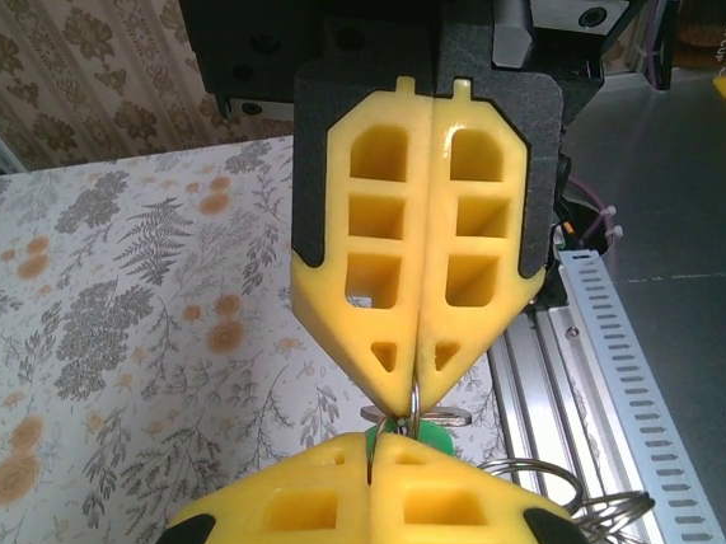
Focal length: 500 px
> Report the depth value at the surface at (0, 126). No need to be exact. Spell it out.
Thirty-one inches.
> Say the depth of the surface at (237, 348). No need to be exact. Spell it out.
Nineteen inches.
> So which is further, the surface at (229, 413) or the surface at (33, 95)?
The surface at (33, 95).
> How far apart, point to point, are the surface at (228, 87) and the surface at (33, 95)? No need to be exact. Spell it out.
Thirty-two inches.
